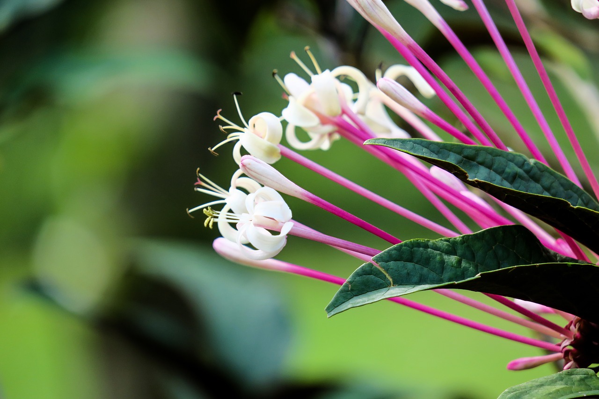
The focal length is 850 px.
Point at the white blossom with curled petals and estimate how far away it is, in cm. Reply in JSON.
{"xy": [312, 106], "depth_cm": 21.9}
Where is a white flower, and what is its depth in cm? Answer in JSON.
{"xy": [247, 215], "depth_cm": 19.7}
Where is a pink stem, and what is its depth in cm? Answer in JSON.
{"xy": [330, 279], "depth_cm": 20.1}
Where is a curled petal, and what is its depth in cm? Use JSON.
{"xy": [263, 241], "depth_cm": 19.2}
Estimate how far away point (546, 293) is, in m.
0.174
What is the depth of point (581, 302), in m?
0.178
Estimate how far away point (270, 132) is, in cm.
20.6
